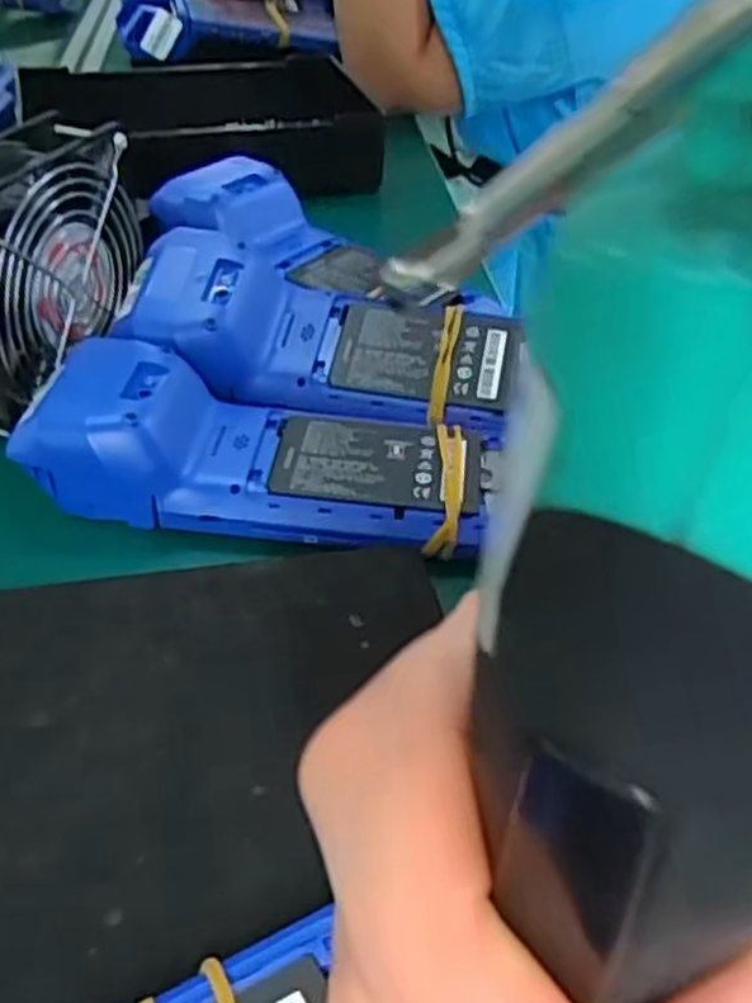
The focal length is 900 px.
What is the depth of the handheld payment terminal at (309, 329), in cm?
45.1
